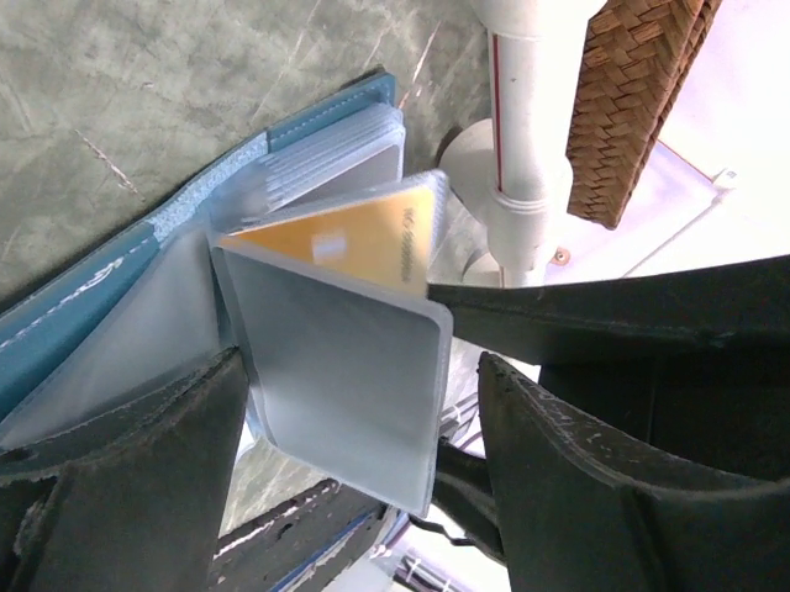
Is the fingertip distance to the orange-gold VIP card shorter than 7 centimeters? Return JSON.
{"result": true}
